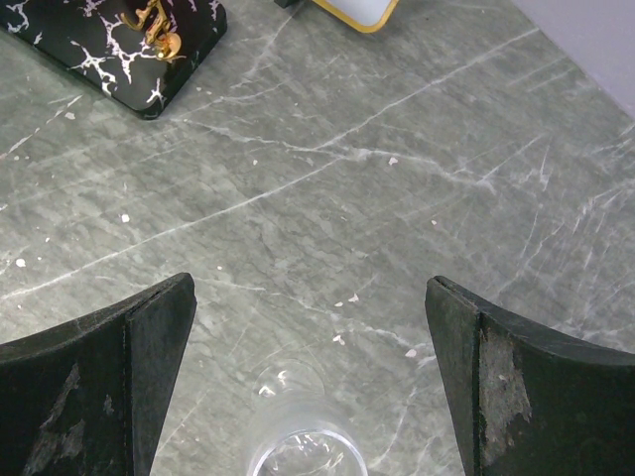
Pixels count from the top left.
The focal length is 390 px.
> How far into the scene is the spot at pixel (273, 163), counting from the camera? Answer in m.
0.386
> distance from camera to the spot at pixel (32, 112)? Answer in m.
0.359
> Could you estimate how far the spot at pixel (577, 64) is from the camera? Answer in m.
0.456
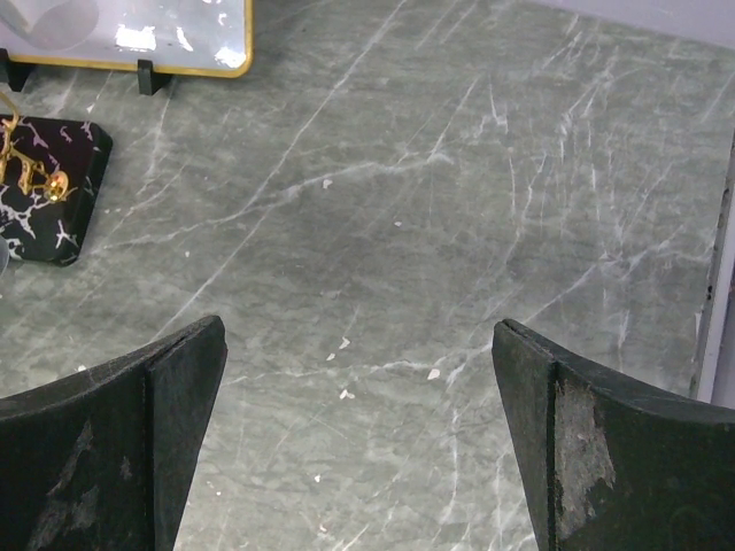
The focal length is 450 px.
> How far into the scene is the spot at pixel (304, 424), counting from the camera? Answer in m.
0.363
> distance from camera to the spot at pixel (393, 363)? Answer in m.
0.372
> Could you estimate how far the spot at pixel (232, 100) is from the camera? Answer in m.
0.443
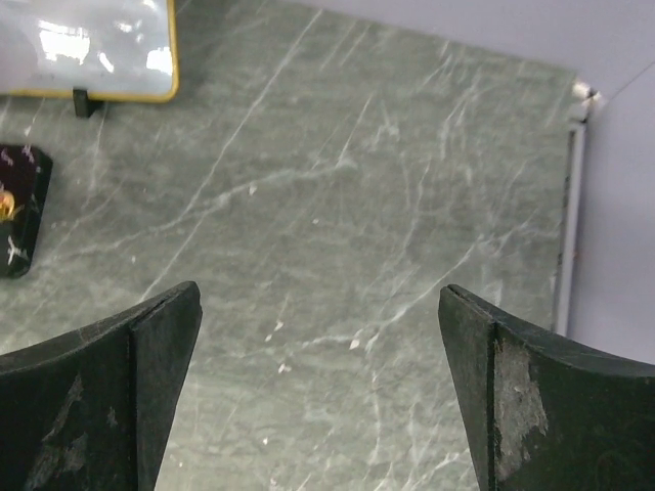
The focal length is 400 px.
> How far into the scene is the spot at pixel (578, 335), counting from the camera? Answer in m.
0.432
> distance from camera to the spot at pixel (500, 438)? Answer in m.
0.098
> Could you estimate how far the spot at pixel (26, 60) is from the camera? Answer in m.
0.410
